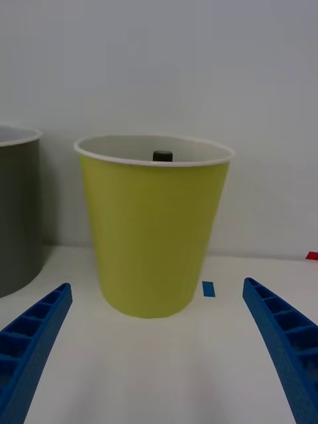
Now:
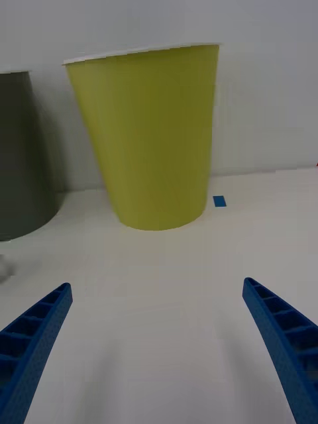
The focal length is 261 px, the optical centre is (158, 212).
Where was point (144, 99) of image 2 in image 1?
[151, 203]
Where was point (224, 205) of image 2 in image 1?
[213, 294]
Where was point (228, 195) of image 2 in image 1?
[217, 281]
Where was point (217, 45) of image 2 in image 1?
[229, 161]
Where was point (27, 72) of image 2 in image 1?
[37, 140]
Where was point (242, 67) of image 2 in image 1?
[247, 161]
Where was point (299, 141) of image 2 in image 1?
[292, 233]
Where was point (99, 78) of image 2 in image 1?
[109, 176]
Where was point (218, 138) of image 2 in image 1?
[215, 219]
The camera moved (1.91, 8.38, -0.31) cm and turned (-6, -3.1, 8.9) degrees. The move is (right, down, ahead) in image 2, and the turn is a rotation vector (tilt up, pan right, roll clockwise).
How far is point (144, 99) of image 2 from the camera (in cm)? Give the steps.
Match in image 1: (151, 203)
Lens distortion: small
Corrected for the turn = (151, 203) rotated by (6, 3.1, -8.9) degrees = (162, 176)
Shift in y = 176 - 99 = 77 px
Pixels from centre = 176 - 212 = -36 px
Depth = (focal length * move down - pixels from centre * move ahead) / shift = (261 * 8.38 - (-36) * (-0.31)) / 77 = (2187.18 - 11.16) / 77 = 2176.02 / 77 = 28.3 cm
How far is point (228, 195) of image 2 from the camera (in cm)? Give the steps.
Match in image 1: (217, 281)
Lens distortion: small
Corrected for the turn = (217, 281) rotated by (6, 3.1, -8.9) degrees = (239, 242)
Shift in y = 242 - 195 = 47 px
Pixels from centre = 242 - 212 = 30 px
Depth = (focal length * move down - pixels from centre * move ahead) / shift = (261 * 8.38 - 30 * (-0.31)) / 47 = (2187.18 - (-9.3)) / 47 = 2196.48 / 47 = 46.7 cm
